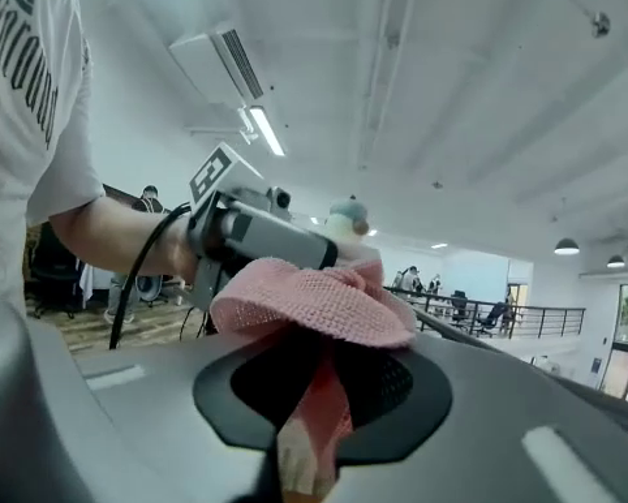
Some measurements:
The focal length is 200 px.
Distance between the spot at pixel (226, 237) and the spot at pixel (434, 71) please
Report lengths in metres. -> around 2.85 m
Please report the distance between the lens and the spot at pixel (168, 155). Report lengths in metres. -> around 2.61 m
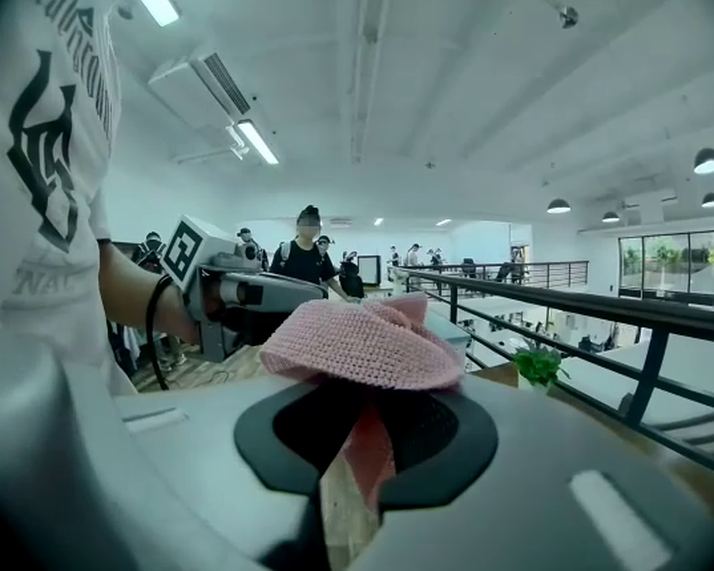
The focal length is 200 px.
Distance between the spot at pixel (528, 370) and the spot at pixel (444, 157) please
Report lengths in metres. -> around 5.00 m
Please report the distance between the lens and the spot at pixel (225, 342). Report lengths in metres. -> around 0.20 m
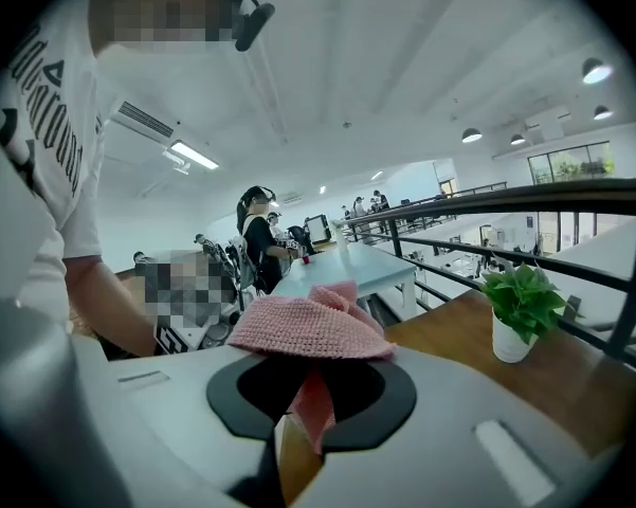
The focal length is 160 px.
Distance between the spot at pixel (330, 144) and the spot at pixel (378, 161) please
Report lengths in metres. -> around 1.40 m
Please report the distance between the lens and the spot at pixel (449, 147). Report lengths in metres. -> around 3.77 m
